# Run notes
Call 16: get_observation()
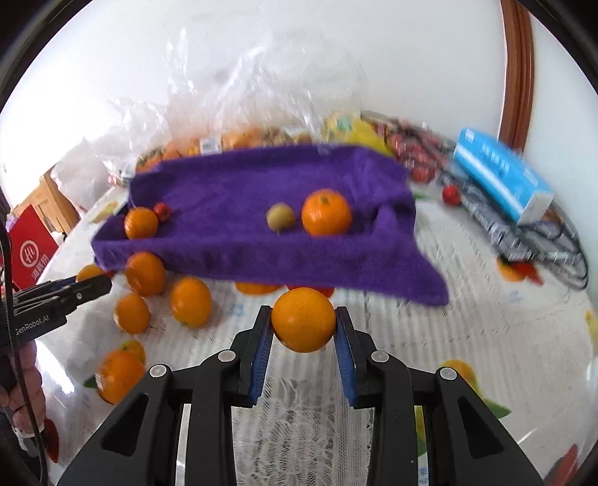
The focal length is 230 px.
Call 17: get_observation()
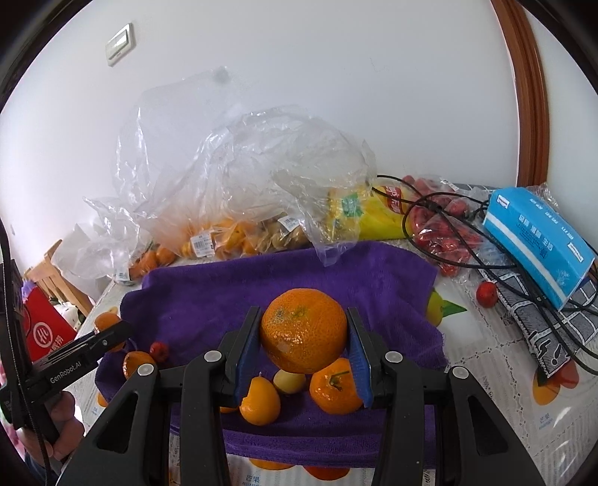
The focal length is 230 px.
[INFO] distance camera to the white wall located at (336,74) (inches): 11
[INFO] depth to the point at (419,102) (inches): 11
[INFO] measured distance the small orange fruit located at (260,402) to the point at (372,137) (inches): 15
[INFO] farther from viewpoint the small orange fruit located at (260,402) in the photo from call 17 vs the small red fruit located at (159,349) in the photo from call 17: small red fruit
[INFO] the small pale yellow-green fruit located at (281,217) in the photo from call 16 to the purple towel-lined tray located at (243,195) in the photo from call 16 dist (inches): 4
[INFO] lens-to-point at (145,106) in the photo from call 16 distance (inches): 10
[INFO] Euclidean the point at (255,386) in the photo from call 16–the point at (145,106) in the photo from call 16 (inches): 16
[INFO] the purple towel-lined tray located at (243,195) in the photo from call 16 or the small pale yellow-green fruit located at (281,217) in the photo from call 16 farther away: purple towel-lined tray
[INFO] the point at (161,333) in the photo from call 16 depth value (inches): 6
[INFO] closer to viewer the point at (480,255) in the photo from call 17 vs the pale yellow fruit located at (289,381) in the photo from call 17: pale yellow fruit located at (289,381) in the photo from call 17
